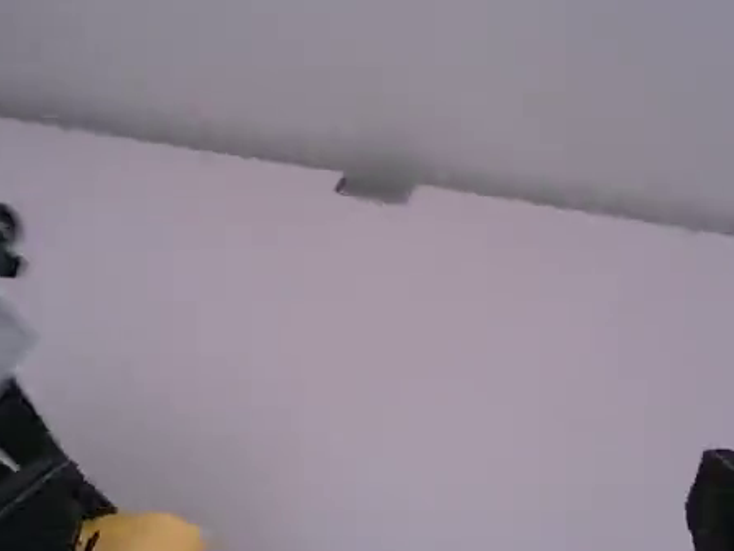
As far as I can tell, the point at (x=362, y=187) is 562 millimeters from the camera.
From the viewpoint of this photo, the point at (x=255, y=520) is 358 millimeters away.
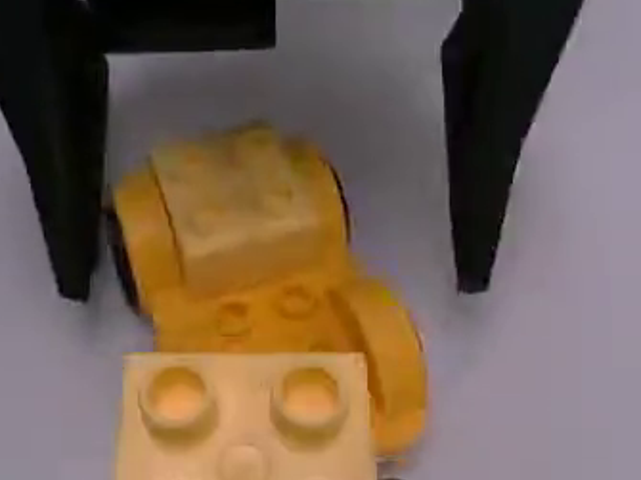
As far as I can tell, the point at (x=406, y=285) is 211 millimeters from the camera.
From the viewpoint of this photo, the point at (x=8, y=153) is 232 millimeters away.
